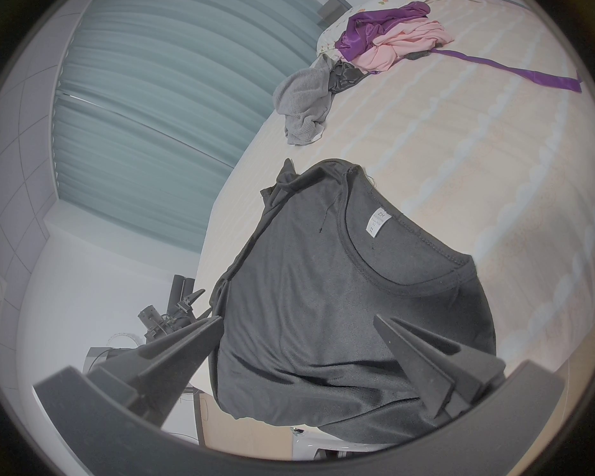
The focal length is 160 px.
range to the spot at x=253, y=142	103.9 centimetres
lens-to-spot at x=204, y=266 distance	84.3 centimetres
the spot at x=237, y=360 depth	27.3 centimetres
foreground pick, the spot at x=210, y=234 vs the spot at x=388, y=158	the spot at x=388, y=158
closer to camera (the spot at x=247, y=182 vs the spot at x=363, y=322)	the spot at x=363, y=322
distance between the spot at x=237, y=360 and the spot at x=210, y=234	89.3 centimetres
